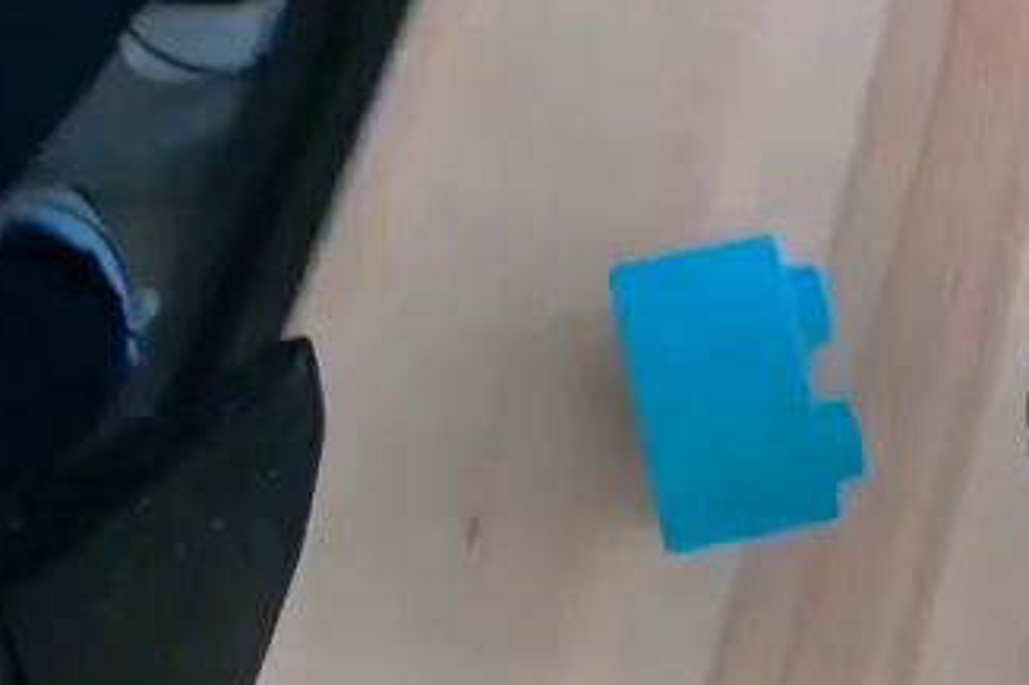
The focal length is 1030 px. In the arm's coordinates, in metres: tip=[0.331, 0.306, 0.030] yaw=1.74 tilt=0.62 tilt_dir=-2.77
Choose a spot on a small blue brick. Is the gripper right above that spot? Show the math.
Small blue brick: pixel (724, 320)
Going straight down, the gripper lands at: (707, 399)
Gap right in the image ≈ 0.003 m
Gap up in the image ≈ 0.009 m
Image right, in the arm's axes = (cos(yaw), sin(yaw)) = (cos(1.74), sin(1.74)) = (-0.168, 0.986)
Image up, in the arm's axes = (-sin(yaw), cos(yaw)) = (-0.986, -0.168)
Move = gap right × image right + gap up × image up = 0.003 × (-0.168, 0.986) + 0.009 × (-0.986, -0.168) = (-0.009, 0.001) m
Goal = tip + move = (0.331, 0.306) + (-0.009, 0.001) = (0.322, 0.307) m
Distance to move = √((-0.009)² + 0.001²) = 0.009 m
Lined up (within 0.02 m)? 0.009 < 0.02, so yes
